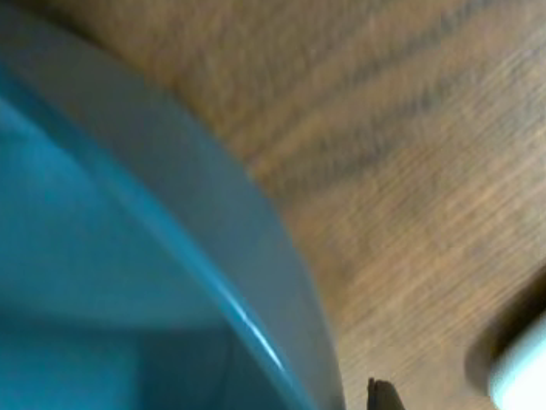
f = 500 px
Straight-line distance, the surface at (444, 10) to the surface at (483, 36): 0.9 centimeters.
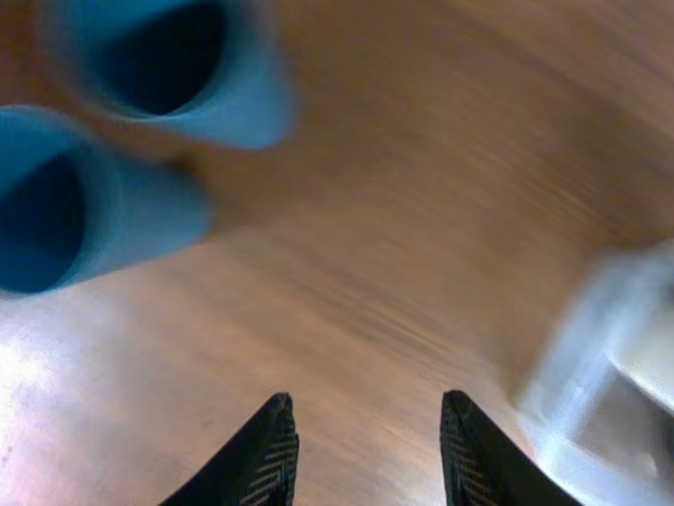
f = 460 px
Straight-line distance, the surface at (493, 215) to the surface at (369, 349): 15.4 centimeters.
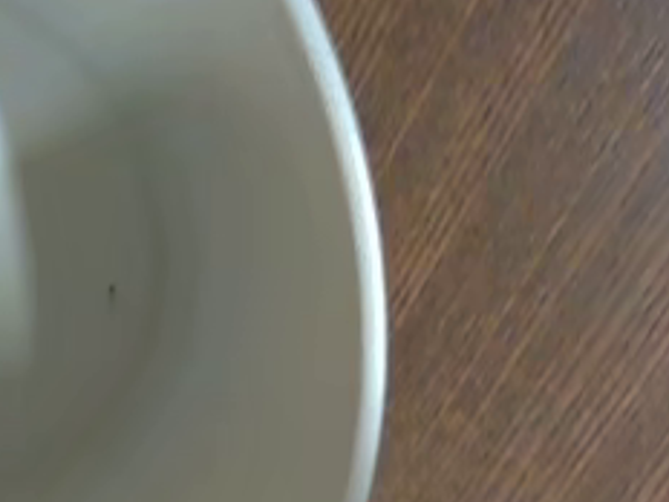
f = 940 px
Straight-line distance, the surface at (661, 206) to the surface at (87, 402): 10.3 centimeters.
